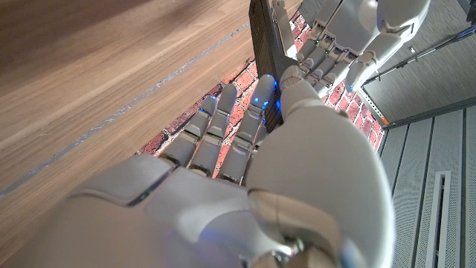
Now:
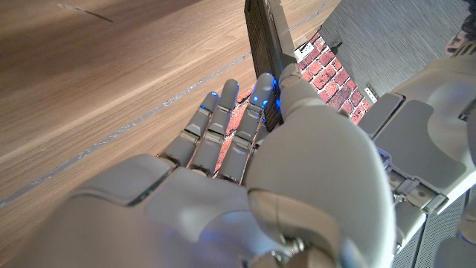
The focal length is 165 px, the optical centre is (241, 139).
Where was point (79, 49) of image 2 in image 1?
[81, 20]
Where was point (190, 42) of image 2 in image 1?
[184, 16]
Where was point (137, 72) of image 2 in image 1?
[134, 48]
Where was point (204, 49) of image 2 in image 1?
[197, 25]
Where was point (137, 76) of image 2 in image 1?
[133, 53]
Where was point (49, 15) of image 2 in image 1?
out of view
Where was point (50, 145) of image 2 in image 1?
[49, 129]
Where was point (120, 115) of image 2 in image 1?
[116, 96]
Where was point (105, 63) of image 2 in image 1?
[104, 37]
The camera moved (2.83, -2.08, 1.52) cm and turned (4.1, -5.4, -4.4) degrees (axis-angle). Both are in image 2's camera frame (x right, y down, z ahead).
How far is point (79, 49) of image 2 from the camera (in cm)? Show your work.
Match in image 1: (81, 20)
Lens distortion: small, but non-square pixels can throw off triangulation
Estimated depth ≈ 15.2 cm
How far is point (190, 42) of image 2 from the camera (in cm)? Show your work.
Match in image 1: (184, 16)
Lens distortion: small, but non-square pixels can throw off triangulation
Estimated depth ≈ 24.8 cm
